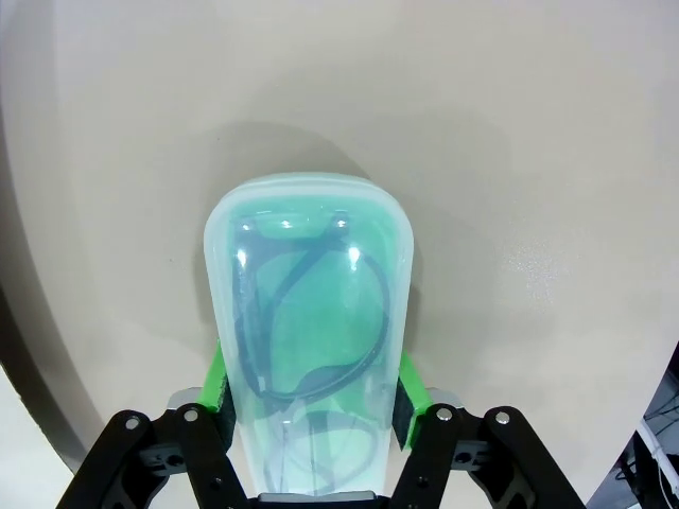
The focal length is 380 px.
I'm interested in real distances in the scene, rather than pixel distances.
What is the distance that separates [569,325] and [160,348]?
0.600 feet

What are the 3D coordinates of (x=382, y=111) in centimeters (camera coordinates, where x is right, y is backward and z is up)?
(1.3, -11.6, 4.8)

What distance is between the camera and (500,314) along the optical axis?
0.147 meters

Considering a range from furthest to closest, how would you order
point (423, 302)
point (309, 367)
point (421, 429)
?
point (423, 302) > point (309, 367) > point (421, 429)

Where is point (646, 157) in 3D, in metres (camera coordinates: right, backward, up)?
(0.127, -0.118, 0.043)

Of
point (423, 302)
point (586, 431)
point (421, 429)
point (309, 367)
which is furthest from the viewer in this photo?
point (586, 431)

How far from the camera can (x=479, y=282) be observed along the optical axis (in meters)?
0.141

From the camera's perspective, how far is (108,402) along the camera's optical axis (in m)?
0.172

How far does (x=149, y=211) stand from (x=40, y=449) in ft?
0.477

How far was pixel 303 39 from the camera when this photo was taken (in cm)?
10.6

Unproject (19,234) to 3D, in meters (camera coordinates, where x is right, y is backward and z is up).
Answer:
(-0.147, -0.132, 0.012)

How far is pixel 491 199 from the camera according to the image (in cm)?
12.7

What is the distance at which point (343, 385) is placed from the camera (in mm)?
122

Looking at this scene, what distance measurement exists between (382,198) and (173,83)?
0.080 metres

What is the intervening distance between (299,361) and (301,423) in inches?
1.04

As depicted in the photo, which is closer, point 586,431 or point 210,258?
point 210,258

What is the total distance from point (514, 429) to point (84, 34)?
19.5cm

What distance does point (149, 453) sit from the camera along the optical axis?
8.7 centimetres

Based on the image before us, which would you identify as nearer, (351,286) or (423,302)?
(351,286)

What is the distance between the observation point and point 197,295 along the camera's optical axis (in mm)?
143

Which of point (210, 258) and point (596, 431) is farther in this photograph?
point (596, 431)

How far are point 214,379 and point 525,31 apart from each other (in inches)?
6.21

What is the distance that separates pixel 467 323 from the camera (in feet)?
0.488
